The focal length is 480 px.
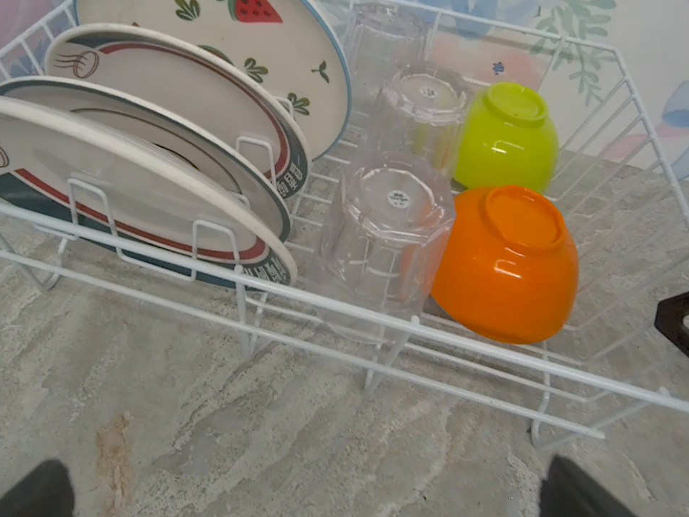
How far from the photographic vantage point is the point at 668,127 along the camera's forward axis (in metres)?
0.522

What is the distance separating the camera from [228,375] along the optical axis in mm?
310

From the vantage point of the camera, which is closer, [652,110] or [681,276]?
[681,276]

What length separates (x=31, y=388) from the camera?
282 mm

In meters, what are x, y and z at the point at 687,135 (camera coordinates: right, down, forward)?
(0.357, -0.123, 0.526)

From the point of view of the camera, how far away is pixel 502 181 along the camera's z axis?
41.3cm

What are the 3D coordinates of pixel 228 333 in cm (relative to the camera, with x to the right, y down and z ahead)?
(-8.0, 4.7, 32.8)

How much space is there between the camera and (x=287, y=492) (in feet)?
0.917

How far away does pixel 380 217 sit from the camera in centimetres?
26.4

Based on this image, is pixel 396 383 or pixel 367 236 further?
pixel 396 383

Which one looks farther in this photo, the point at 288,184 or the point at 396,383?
the point at 396,383

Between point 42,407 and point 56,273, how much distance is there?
8.7 cm

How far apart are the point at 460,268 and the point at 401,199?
79 mm

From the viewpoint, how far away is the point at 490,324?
1.081 ft

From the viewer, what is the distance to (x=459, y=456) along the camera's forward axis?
1.031 feet

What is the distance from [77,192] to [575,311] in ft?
1.205

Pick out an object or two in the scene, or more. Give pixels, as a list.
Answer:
- plates (151, 169)

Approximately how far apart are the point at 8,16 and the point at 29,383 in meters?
0.339
